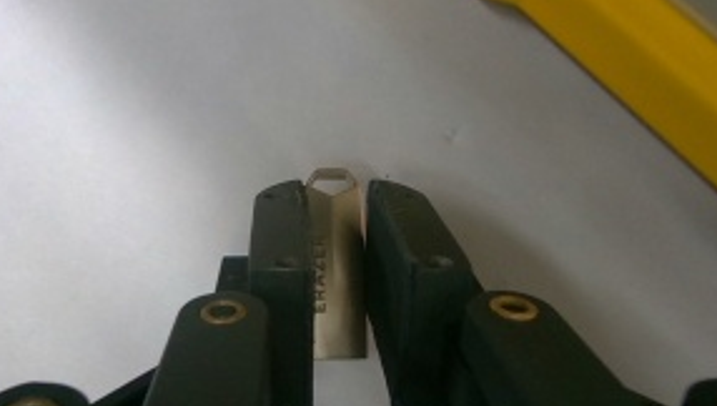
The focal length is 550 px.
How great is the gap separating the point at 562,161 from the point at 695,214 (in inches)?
1.19

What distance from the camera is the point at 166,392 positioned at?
2.24 inches

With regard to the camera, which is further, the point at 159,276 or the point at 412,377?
the point at 159,276

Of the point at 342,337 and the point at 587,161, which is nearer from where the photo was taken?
the point at 342,337

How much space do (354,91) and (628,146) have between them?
0.208ft

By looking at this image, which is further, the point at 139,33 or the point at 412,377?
the point at 139,33

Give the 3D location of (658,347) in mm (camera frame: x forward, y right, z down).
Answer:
(119, 62, 30)

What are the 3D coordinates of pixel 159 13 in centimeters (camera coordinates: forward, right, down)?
(13.6, -5.1, -4.8)

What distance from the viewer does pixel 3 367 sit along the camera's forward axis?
4.27 inches

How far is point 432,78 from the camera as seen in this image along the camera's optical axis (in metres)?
0.135

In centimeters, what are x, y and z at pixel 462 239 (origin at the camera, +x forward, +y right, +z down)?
(12.3, 2.3, 0.8)

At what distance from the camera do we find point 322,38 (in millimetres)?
136

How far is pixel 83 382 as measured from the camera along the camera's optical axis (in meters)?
0.109

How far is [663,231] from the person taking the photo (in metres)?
0.127

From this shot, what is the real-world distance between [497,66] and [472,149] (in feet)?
0.073

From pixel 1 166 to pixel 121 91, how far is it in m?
0.034

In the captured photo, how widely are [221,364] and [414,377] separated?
1.32 inches

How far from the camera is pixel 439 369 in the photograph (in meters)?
0.083

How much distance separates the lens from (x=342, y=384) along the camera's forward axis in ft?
0.347

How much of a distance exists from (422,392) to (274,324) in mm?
25

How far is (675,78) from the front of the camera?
10.8cm
